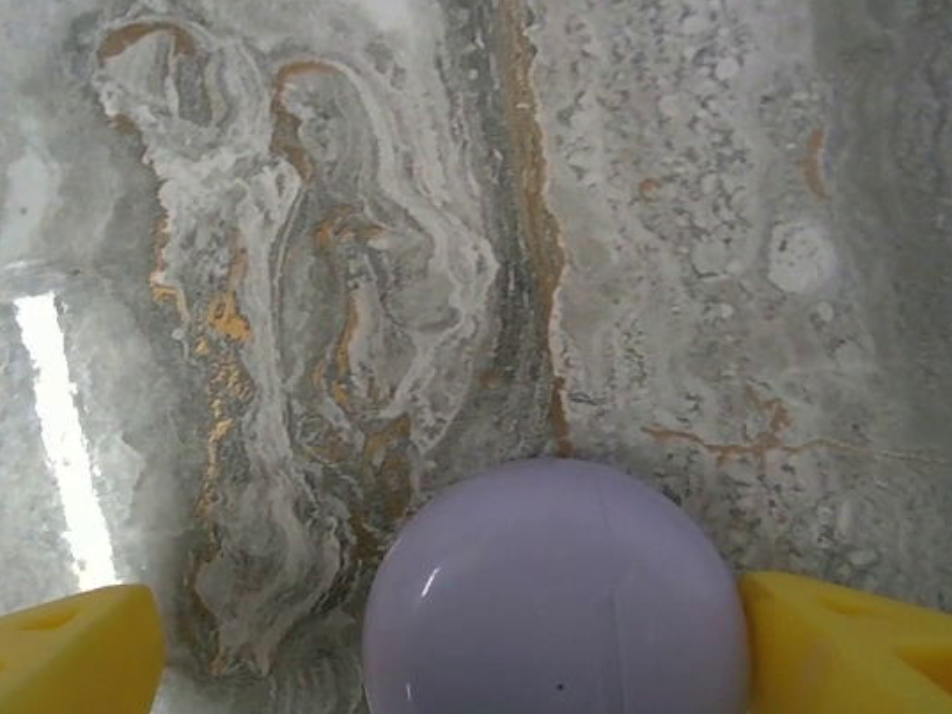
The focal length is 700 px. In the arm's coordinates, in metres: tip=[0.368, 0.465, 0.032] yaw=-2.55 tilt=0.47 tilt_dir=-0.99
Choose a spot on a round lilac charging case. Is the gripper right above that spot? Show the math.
Round lilac charging case: at (555, 617)
Where the gripper would land: (445, 609)
Offset right in the image ≈ 0.013 m
Offset up in the image ≈ 0.005 m
Image right, in the arm's axes = (cos(yaw), sin(yaw)) = (cos(-2.55), sin(-2.55)) = (-0.830, -0.558)
Image up, in the arm's axes = (-sin(yaw), cos(yaw)) = (0.558, -0.830)
Move = offset right · image right + offset up · image up = 0.013 · (-0.830, -0.558) + 0.005 · (0.558, -0.830) = (-0.008, -0.011) m
Target = tip + move = (0.368, 0.465) + (-0.008, -0.011) = (0.360, 0.454) m
Distance to move = √((-0.008)² + (-0.011)²) = 0.014 m
Lined up (within 0.02 m)? 0.014 < 0.02, so yes
